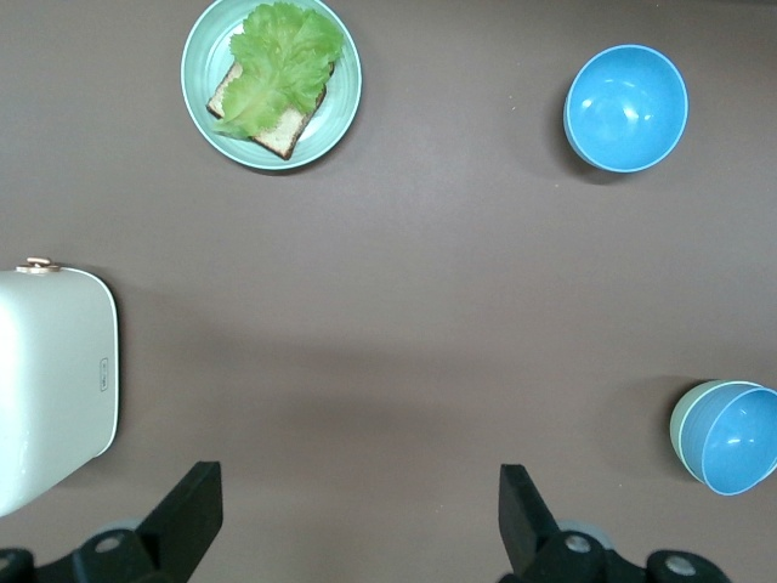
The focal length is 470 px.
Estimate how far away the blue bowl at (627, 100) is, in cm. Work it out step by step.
True size ≈ 13.7 cm
Edges: (625, 45), (625, 171)
Size in pixels = 171 - 45 = 126 px
Distance from the camera = focal length × true size / size in pixels = 470 × 13.7 / 126 = 51.1 cm
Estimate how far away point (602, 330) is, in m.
0.59
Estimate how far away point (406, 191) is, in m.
0.57
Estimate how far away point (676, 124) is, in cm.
52.8
